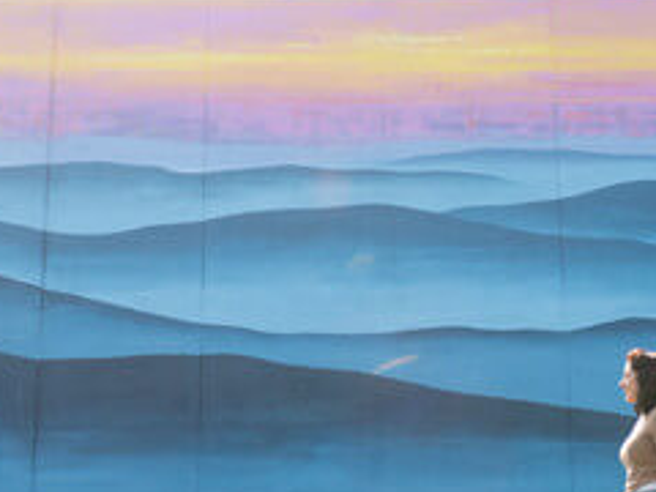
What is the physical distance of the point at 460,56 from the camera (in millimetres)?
7987

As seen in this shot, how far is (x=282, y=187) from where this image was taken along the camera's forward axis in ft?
25.3

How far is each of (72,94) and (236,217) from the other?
1.24 m

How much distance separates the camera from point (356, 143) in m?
7.80

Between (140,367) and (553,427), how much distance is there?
7.68 ft

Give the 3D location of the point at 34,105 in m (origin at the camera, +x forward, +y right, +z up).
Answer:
(7.79, -1.74, 0.83)

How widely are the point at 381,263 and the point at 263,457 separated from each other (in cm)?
130

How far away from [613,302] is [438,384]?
1112 millimetres

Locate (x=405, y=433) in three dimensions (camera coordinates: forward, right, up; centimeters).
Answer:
(735, 43, -105)

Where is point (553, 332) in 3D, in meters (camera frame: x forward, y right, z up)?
(7.51, 1.27, -0.49)

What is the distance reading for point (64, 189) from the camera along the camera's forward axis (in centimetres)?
765

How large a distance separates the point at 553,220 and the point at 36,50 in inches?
127

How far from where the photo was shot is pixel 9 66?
7861 mm

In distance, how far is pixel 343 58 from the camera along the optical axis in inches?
314

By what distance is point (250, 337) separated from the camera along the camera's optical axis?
7447 mm

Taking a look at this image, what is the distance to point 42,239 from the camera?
7561 millimetres

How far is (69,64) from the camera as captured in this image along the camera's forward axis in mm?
7876
